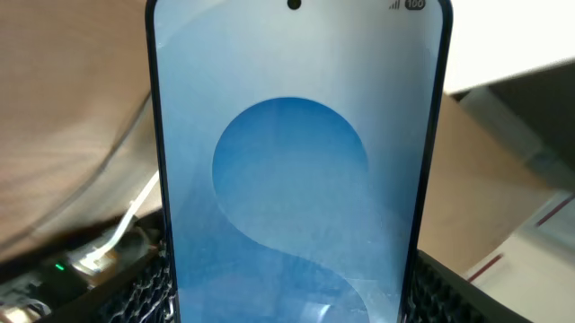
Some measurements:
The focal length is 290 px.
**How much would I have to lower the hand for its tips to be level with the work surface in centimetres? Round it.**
19 cm

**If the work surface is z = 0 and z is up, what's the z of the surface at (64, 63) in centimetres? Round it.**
0 cm

